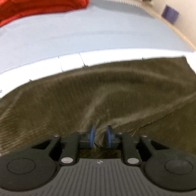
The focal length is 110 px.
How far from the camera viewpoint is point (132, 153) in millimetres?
67

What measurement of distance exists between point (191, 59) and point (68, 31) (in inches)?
28.74

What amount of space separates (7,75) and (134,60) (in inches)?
15.32

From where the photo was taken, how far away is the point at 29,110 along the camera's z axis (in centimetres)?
19.6

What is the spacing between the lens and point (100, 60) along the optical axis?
0.33 metres

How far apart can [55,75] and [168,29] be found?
0.99 m

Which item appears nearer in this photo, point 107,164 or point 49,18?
point 107,164

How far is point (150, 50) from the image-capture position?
0.42 metres

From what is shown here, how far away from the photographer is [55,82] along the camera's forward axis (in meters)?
0.23

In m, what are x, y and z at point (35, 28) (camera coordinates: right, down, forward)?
(-0.282, -0.311, 0.375)

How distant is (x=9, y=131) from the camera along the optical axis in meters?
0.16

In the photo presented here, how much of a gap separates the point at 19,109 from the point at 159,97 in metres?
0.33

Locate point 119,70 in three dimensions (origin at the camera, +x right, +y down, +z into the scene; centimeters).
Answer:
(5.4, -6.8, 27.1)

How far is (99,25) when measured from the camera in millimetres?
445

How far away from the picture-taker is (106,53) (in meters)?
0.35

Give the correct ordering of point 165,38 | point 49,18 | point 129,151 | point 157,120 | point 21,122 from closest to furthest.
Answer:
point 129,151 → point 21,122 → point 157,120 → point 49,18 → point 165,38

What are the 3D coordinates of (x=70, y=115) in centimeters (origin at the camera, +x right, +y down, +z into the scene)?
(-5.3, 3.3, 20.9)

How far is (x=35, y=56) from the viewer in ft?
0.97

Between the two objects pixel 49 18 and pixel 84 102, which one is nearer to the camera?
pixel 84 102

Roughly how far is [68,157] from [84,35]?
426 mm

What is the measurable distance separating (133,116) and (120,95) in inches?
2.11

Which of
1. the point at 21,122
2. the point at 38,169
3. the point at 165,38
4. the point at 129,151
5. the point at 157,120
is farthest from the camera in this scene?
the point at 165,38
